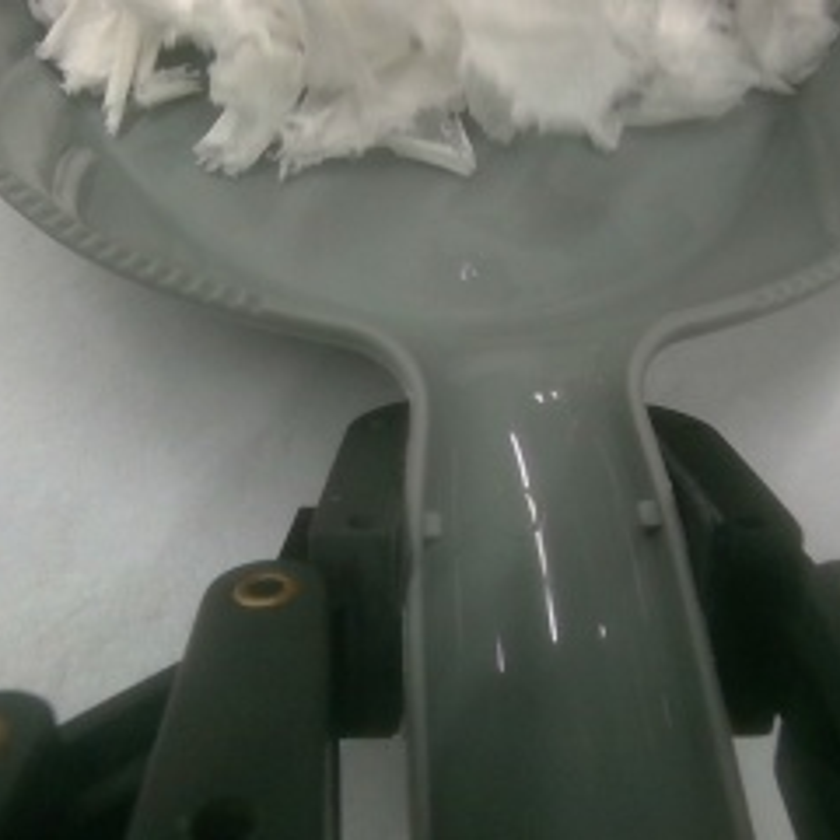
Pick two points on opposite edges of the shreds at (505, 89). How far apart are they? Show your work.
Real span ≈ 16.6 cm
Endpoints: (68, 89), (789, 89)
Apparent span = 789 − 68 = 721 px
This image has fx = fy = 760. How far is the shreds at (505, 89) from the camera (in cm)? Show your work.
Depth = focal length × real span / apparent span = 760 × 16.6 / 721 = 17.5 cm
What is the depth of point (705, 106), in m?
0.183
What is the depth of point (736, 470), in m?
0.085
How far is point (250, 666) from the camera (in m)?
0.061
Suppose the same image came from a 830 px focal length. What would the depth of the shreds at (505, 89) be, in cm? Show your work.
Depth = focal length × real span / apparent span = 830 × 16.6 / 721 = 19.1 cm
